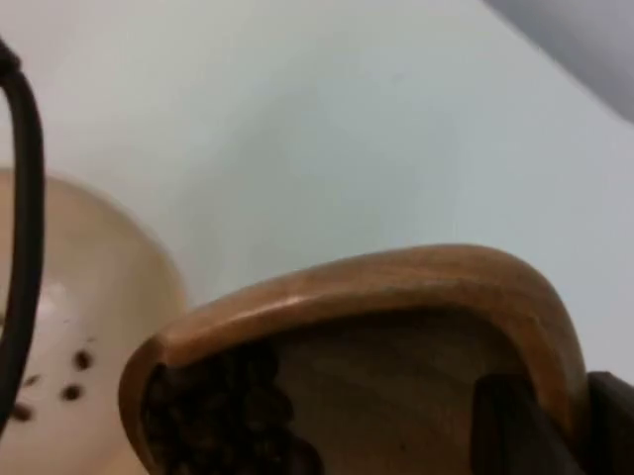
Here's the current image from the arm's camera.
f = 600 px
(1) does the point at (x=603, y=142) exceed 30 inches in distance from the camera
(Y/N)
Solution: N
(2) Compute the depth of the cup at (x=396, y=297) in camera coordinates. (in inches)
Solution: 4.5 inches
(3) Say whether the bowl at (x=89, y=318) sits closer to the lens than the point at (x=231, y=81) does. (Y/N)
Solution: Y
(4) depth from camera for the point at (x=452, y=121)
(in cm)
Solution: 45.3 centimeters
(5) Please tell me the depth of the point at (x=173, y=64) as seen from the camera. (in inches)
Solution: 15.2 inches
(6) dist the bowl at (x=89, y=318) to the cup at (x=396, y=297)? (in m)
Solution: 0.269 meters
